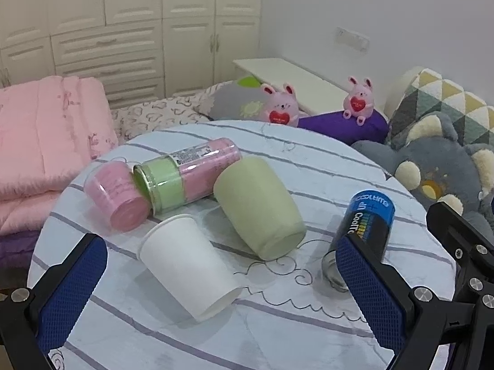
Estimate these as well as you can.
### How wide is the pale green cup seen at (259, 205), for grasping purposes? [cm]
7.0 cm.

### Looking at this picture, how long is the pale green cup seen at (259, 205)? [cm]
11.7 cm.

### Which of the two, the pale green cup seen at (259, 205) or the white paper cup seen at (176, 252), is further from the camera?
The pale green cup.

